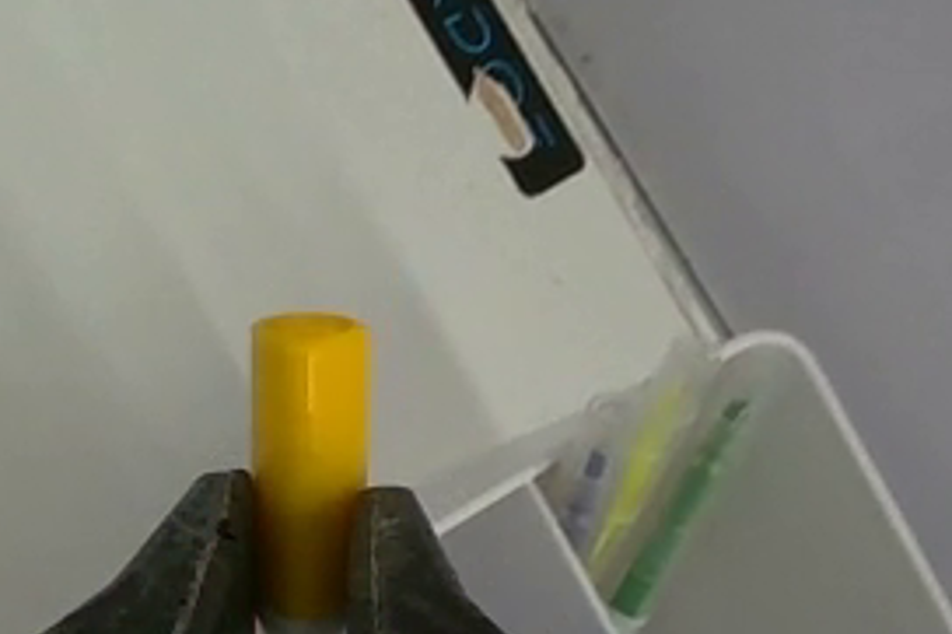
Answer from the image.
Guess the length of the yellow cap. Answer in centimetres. 3.1
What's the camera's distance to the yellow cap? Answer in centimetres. 13.3
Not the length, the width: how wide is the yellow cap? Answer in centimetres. 1.1
